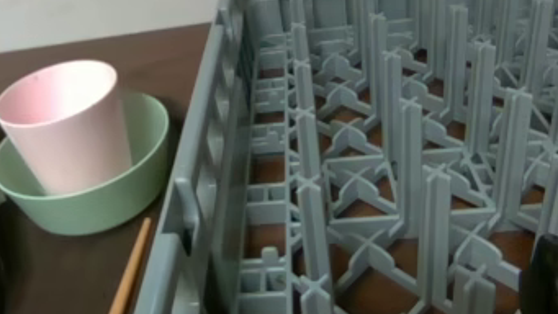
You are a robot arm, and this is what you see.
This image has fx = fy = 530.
end effector tip to the green bowl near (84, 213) distance	9.8 in
